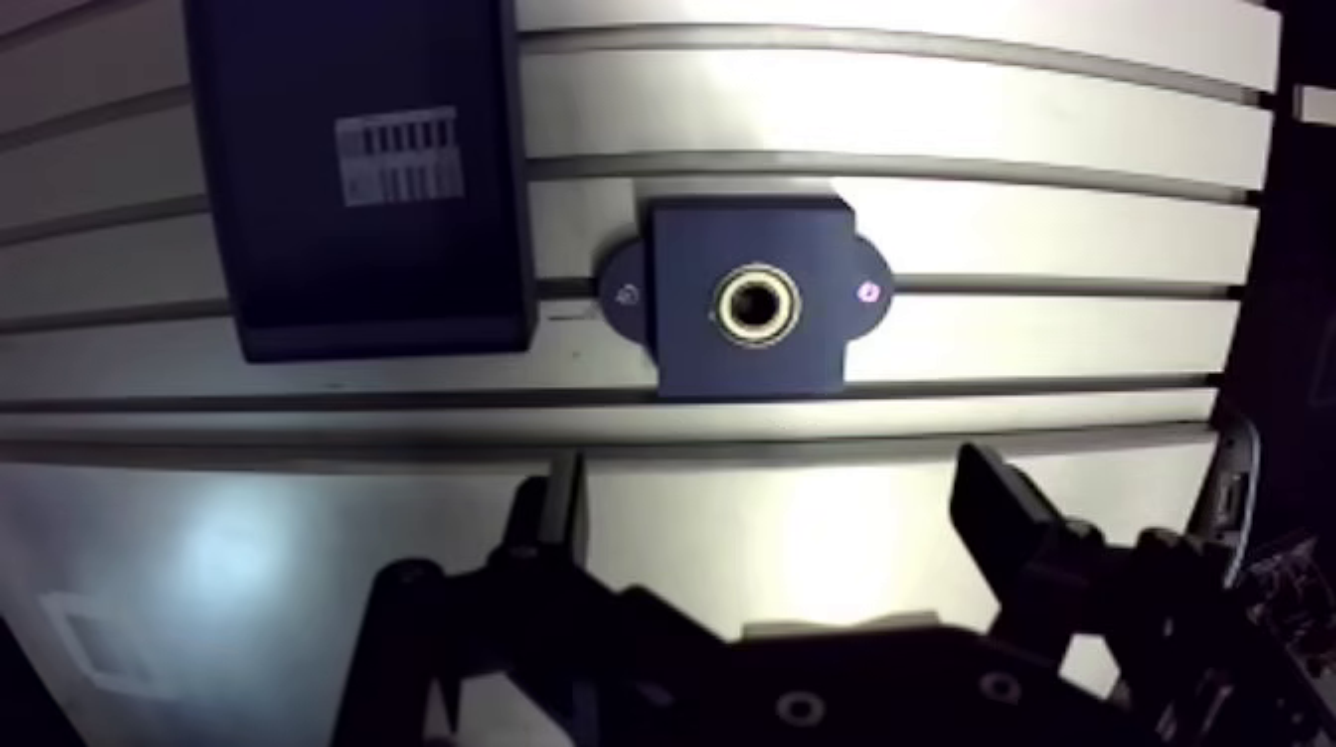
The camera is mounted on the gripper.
Determine whether the housing is narrower than 5 centimetres. Return JSON.
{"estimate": false}
Before I go further, how long is the housing? Use centimetres. Return JSON.
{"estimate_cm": 11.8}
Estimate the real-world distance between the slotted table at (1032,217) and the dark box at (358,259). Use centimetres. Return JSON.
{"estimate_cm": 28.3}
